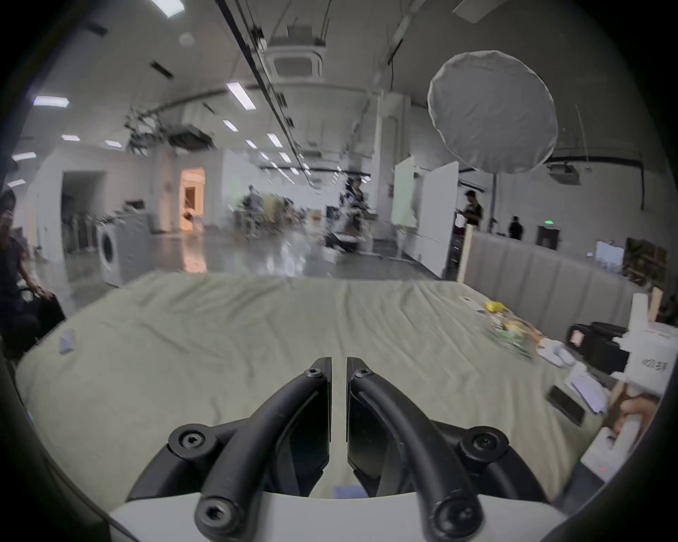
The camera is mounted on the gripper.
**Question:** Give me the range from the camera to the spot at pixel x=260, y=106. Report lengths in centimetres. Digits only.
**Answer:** 468.5

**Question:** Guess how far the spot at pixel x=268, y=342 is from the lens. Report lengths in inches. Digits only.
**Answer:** 20.0

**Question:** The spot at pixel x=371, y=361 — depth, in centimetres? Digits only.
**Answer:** 47.7

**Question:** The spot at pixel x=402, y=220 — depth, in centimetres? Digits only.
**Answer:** 397.7

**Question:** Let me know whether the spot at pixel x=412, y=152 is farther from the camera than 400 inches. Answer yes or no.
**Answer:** no

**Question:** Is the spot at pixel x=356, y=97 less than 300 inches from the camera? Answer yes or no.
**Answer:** yes

